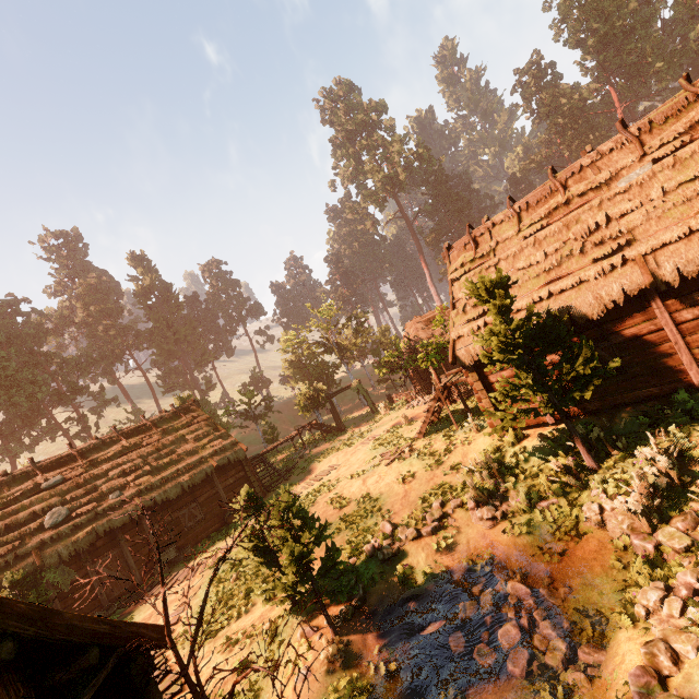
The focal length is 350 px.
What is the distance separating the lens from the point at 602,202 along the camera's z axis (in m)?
11.3

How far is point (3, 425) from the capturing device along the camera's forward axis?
37938 millimetres

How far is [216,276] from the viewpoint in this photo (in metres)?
65.7

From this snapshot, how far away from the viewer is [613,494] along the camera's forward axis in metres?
8.61

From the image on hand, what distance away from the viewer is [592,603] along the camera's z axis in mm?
6906

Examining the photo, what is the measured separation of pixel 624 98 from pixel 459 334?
68.3 meters

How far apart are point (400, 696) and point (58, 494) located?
18.7 metres

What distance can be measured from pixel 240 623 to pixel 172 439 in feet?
45.3

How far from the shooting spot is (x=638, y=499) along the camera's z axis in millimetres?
8031

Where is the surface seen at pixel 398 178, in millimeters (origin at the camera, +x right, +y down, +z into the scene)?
(8596, -30230, 61812)

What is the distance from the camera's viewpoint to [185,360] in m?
58.7

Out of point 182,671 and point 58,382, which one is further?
point 58,382

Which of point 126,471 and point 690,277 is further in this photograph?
point 126,471

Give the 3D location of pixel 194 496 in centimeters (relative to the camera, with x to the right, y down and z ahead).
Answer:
(-873, 830, 1975)

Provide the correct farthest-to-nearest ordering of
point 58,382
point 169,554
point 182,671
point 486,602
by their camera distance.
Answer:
point 58,382 > point 169,554 > point 486,602 > point 182,671

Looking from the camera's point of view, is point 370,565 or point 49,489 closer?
point 370,565

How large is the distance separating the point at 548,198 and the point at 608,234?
3.56m

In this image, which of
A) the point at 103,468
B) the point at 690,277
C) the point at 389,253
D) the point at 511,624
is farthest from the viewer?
the point at 389,253

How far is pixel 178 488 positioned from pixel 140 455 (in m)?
3.43

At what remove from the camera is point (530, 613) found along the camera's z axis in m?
7.42

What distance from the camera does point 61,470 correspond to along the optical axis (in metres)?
18.7

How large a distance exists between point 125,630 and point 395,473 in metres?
11.7

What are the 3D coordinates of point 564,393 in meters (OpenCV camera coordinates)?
(7.21, 1.49, 11.73)
